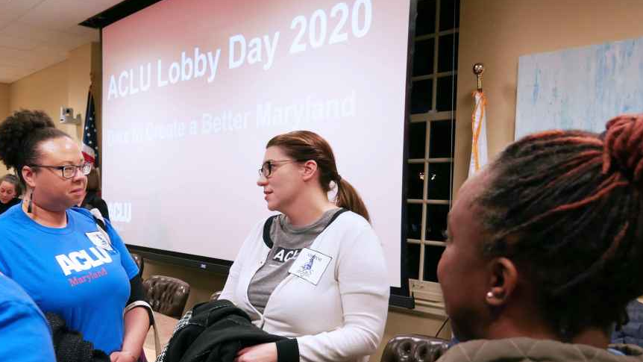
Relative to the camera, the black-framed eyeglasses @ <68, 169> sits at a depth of 1.73 meters.
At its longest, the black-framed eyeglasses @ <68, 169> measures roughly 0.16 meters.
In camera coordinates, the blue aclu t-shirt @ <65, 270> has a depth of 1.63 meters.
